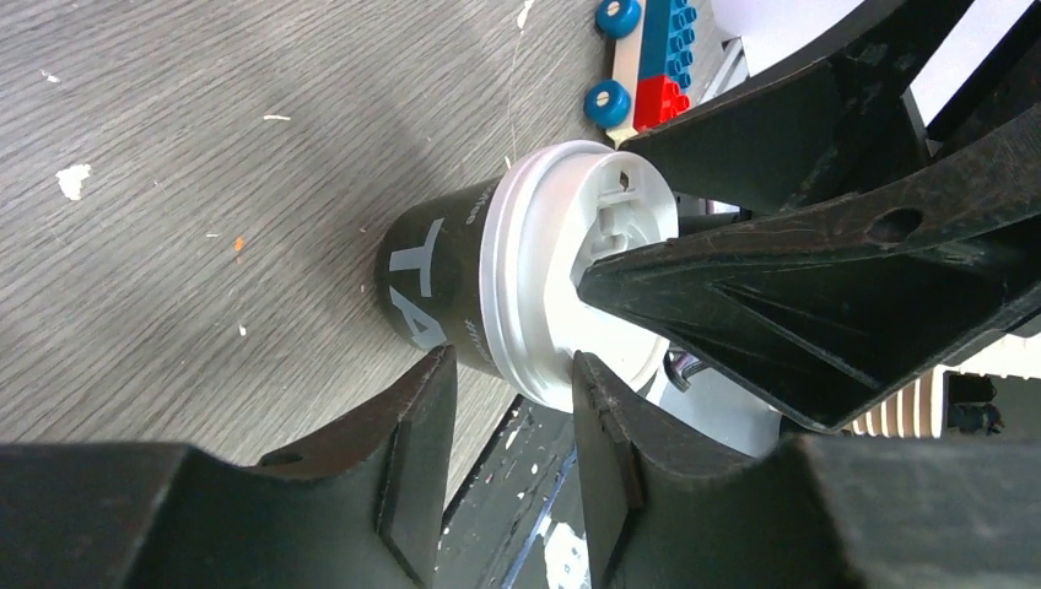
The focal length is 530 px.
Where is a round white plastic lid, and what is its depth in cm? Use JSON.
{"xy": [583, 203], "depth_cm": 14.5}
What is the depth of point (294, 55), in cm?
19.4
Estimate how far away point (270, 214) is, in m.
0.19
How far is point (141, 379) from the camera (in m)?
0.16
